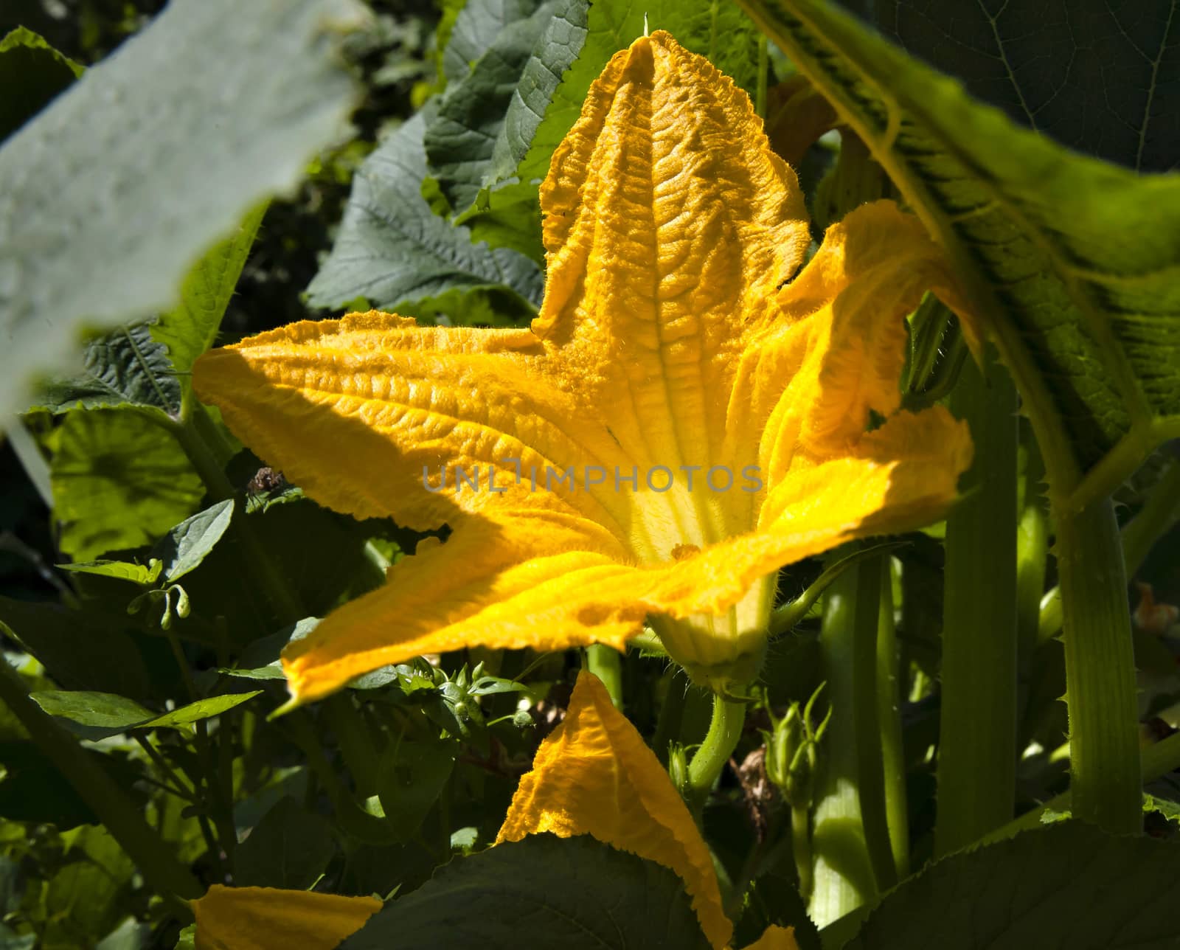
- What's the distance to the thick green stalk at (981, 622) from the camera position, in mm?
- Roughly 399 millimetres
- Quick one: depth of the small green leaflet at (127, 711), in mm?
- Roughly 388 millimetres
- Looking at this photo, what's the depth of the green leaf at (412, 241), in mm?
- Roughly 600 millimetres
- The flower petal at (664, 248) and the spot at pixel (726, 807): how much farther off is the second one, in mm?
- Roughly 100 millimetres
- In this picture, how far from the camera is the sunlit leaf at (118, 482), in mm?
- Roughly 515 millimetres
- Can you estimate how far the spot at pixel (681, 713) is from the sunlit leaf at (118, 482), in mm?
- Roughly 185 millimetres
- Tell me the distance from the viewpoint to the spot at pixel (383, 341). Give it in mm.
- Roughly 371 millimetres
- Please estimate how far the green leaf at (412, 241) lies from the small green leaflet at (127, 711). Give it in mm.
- Roughly 251 millimetres
